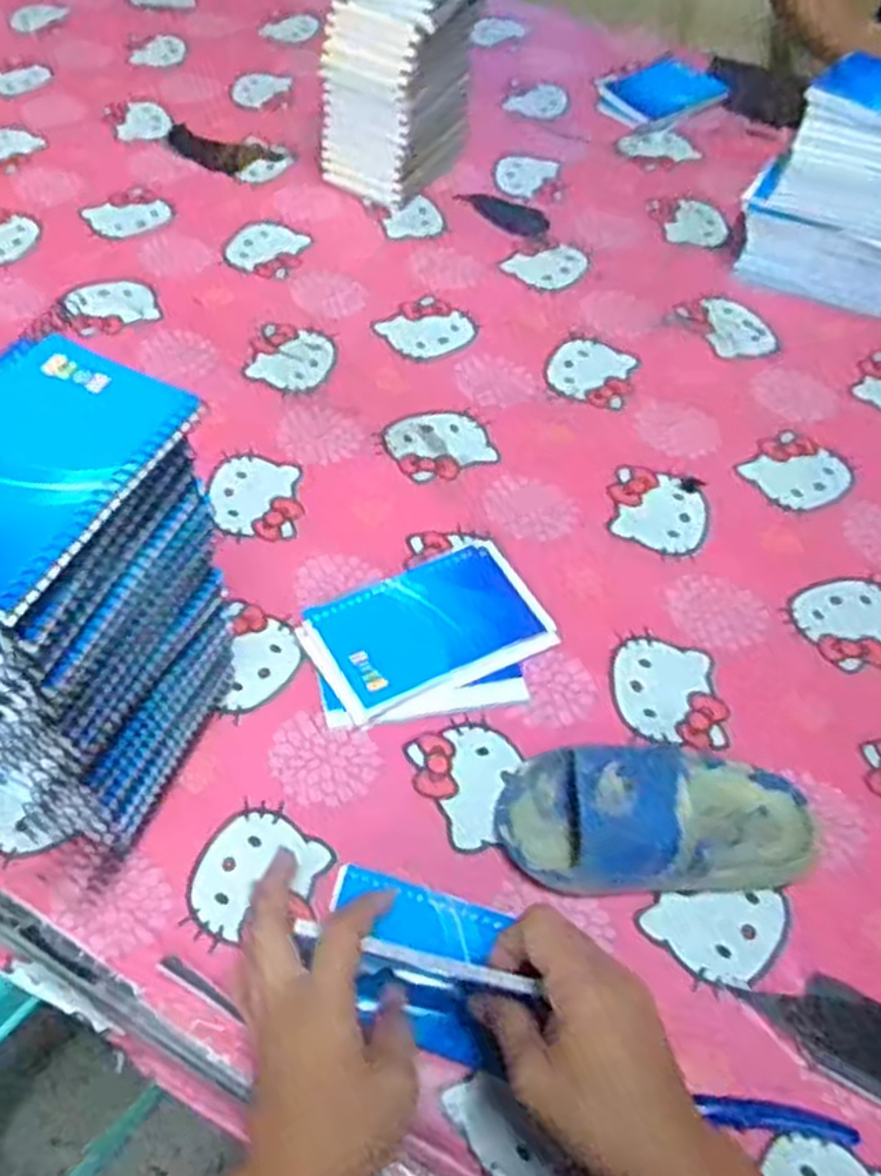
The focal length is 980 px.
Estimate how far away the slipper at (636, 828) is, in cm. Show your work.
Edges: (492, 820), (816, 820)
True size across the view ≈ 18.2 cm
Apparent size = 816 - 492 = 324 px
Depth = focal length * true size / apparent size = 980 * 18.2 / 324 = 55.0 cm
